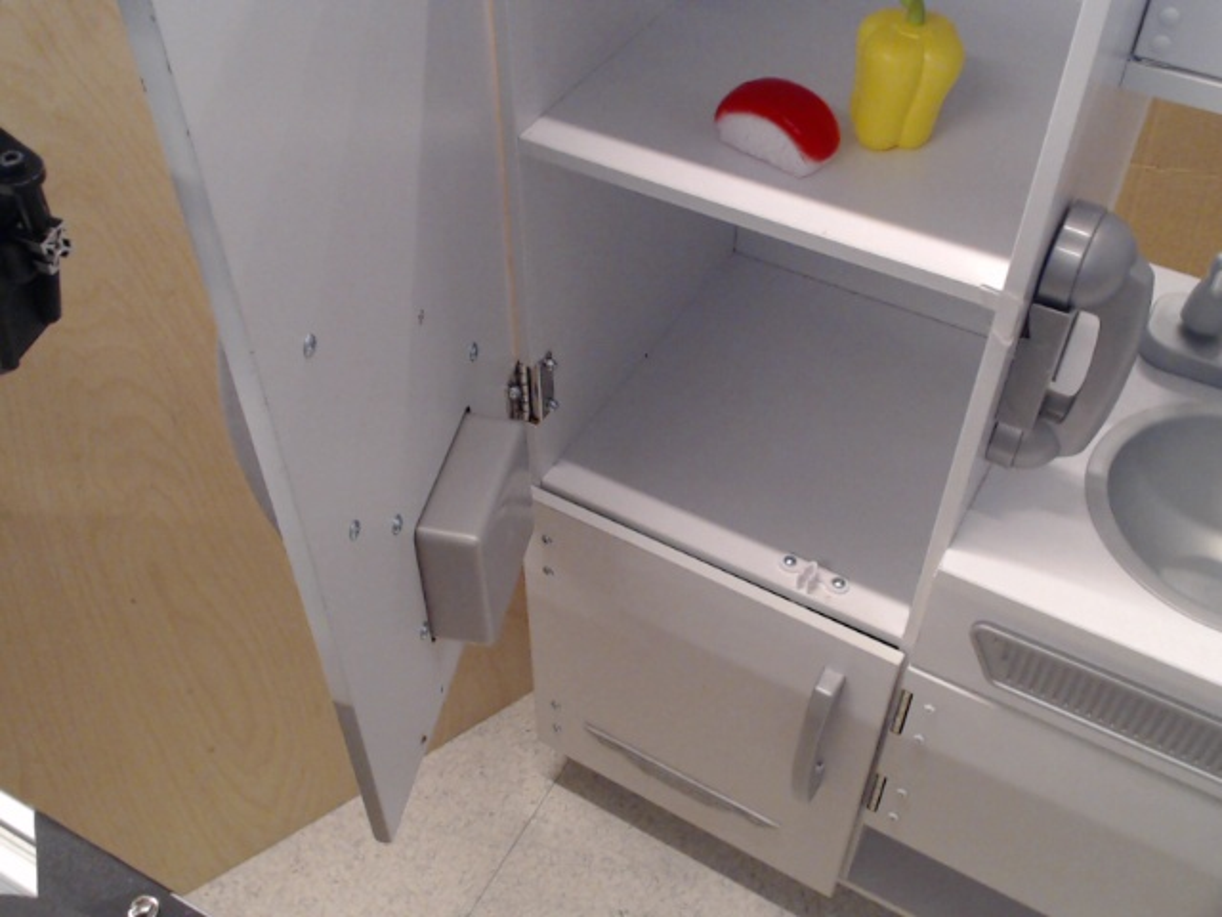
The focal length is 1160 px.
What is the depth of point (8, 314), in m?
0.297
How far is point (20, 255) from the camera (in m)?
0.289
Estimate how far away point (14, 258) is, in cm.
29.0
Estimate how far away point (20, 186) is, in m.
0.271
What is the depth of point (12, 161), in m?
0.274
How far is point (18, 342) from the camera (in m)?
0.308
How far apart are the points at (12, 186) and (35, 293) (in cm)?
5.5
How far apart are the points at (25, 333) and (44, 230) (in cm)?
4.5
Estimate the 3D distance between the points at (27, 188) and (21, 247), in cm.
2.0
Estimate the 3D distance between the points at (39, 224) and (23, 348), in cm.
5.0
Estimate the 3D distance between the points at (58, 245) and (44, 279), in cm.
3.0
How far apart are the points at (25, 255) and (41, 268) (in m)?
0.005
